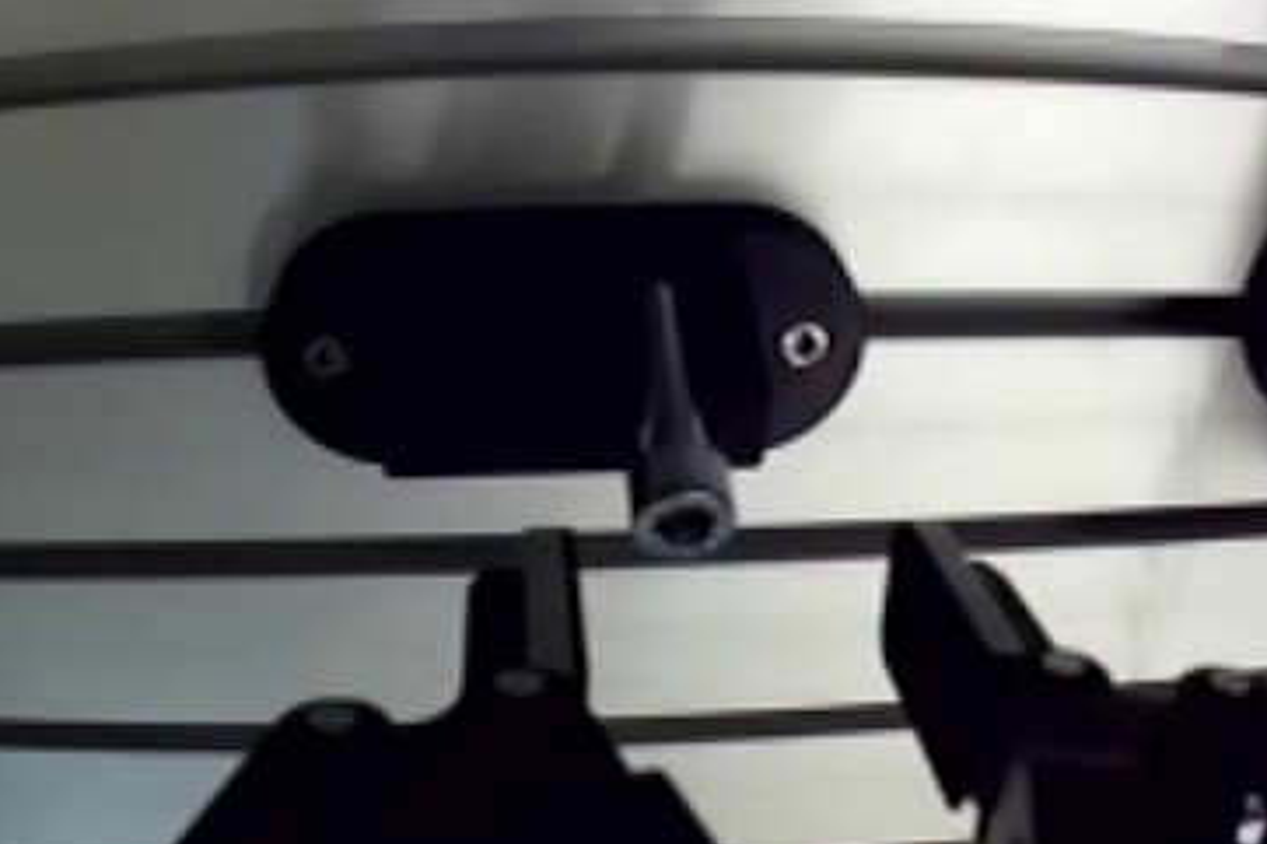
I'd like the distance from the camera to the black oval holder plate. -> That's 0.220 m.
I'd like to know the width of the black oval holder plate. -> About 0.044 m, judging by the image.
How long is it, the black oval holder plate? -> Best guess, 0.103 m.
